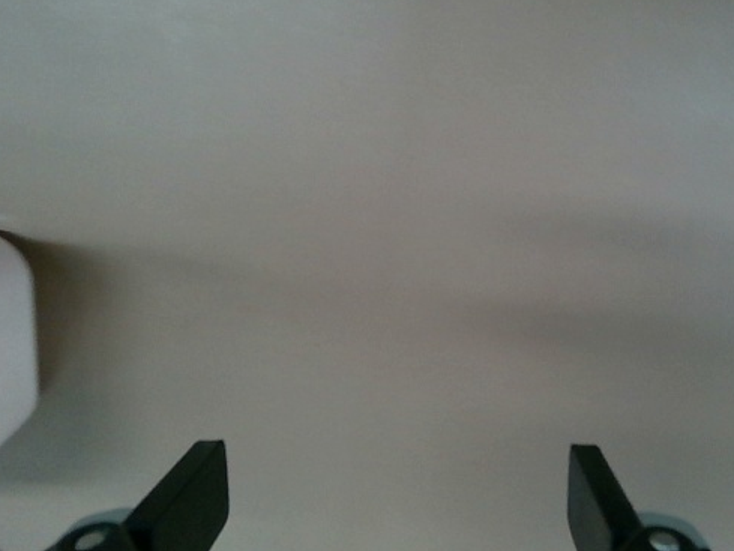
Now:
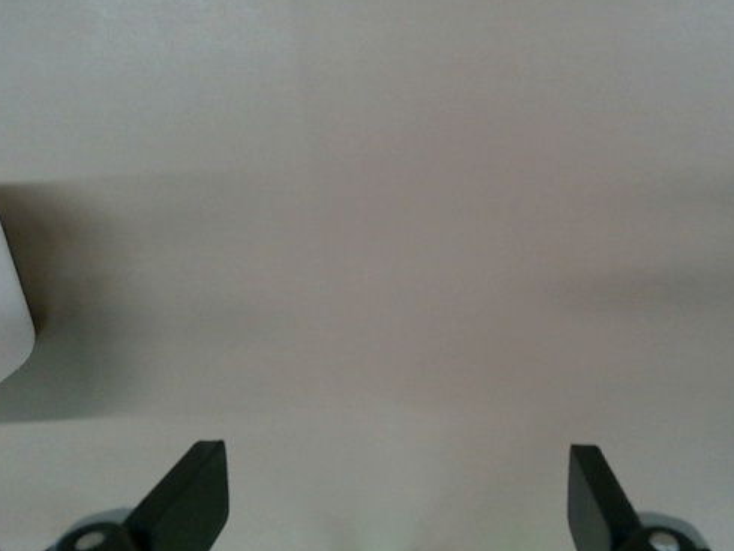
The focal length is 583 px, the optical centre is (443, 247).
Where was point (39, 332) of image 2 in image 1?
[45, 394]
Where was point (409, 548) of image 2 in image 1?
out of view
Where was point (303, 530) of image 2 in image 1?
out of view
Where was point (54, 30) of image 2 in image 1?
[151, 103]
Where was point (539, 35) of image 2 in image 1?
[630, 211]
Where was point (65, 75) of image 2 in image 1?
[149, 148]
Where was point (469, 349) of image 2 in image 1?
[491, 483]
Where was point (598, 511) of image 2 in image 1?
on the gripper
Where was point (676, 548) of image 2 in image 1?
on the gripper
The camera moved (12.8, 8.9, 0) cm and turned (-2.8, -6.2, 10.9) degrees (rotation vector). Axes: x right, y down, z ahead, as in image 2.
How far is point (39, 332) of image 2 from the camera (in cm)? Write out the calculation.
In image 1: (45, 394)
Lens distortion: small
Without the rotation = (45, 394) rotated by (2.8, 6.2, -10.9) degrees = (164, 418)
Shift in x = 164 - 39 = 125 px
Pixels from centre = 164 - 443 = -279 px
Depth = (focal length * move right - pixels from centre * move ahead) / shift = (583 * 12.8 - (-279) * 0) / 125 = (7462.4 - 0) / 125 = 7462.4 / 125 = 59.7 cm
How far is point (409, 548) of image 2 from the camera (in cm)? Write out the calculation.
In image 1: out of view, so can't triangulate
Depth ~ 66.8 cm
